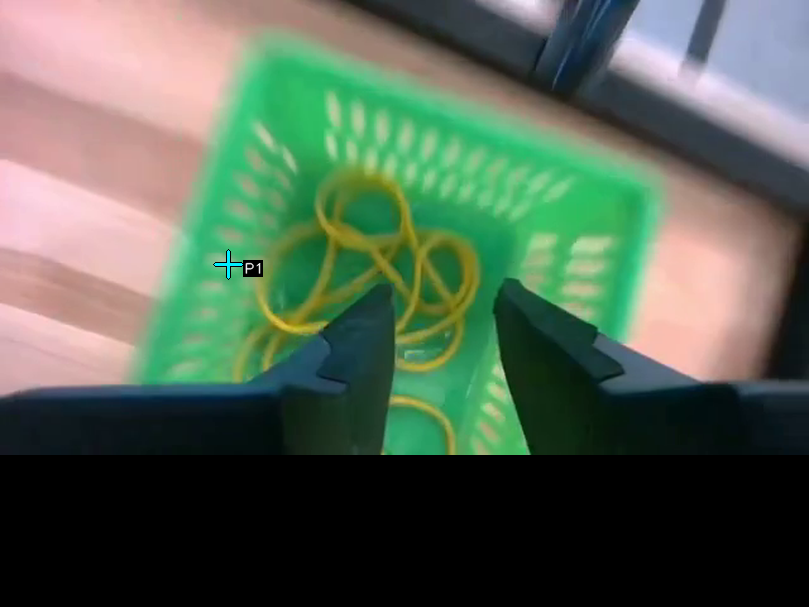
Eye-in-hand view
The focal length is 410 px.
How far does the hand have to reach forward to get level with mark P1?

0.005 metres

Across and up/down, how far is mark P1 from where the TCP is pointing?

left by 0.061 metres; up by 0.007 metres

